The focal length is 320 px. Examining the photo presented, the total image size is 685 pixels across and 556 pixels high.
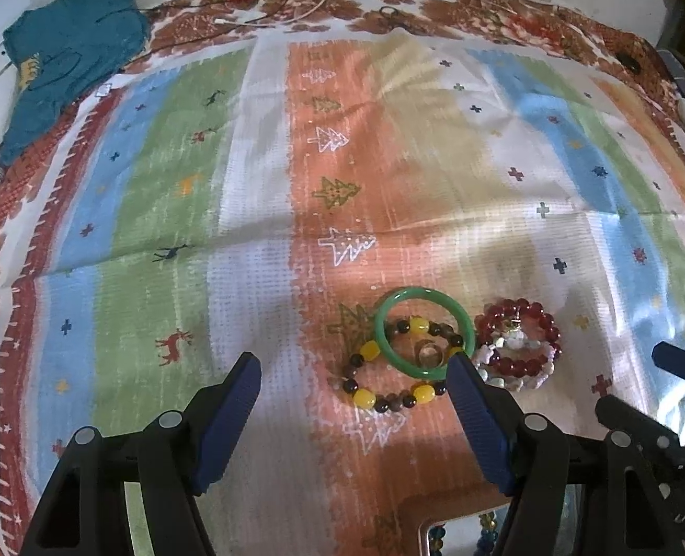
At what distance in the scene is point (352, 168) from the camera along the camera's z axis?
290 millimetres

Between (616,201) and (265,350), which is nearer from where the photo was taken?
(265,350)

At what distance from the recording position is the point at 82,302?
0.740ft

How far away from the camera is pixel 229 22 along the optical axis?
469 millimetres

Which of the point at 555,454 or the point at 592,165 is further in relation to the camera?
the point at 592,165

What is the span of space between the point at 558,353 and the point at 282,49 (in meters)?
0.531

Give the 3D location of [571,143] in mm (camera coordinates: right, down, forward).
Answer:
(306, -181, 322)

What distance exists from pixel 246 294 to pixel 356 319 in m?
0.081

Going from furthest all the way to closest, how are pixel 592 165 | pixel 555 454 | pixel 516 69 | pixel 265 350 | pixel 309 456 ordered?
pixel 516 69 > pixel 592 165 > pixel 265 350 > pixel 309 456 > pixel 555 454

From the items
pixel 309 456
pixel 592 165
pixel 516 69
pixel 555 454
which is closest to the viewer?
pixel 555 454

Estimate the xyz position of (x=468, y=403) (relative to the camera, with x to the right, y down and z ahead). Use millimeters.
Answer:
(41, 42, 95)

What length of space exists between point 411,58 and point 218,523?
0.567 metres

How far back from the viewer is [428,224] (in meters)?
0.253

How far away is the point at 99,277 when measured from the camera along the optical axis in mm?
235

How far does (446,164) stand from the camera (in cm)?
29.2

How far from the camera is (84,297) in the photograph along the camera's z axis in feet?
0.746

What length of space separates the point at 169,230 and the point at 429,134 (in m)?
0.278

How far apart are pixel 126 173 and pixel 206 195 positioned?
0.132 m

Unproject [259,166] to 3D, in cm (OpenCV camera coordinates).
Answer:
(-8.0, -10.7, 29.0)

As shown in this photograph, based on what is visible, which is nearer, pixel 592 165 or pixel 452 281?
pixel 452 281

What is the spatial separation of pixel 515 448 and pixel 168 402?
216 millimetres

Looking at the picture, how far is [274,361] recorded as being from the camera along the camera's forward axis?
20.6 centimetres

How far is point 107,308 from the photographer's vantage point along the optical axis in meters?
0.223
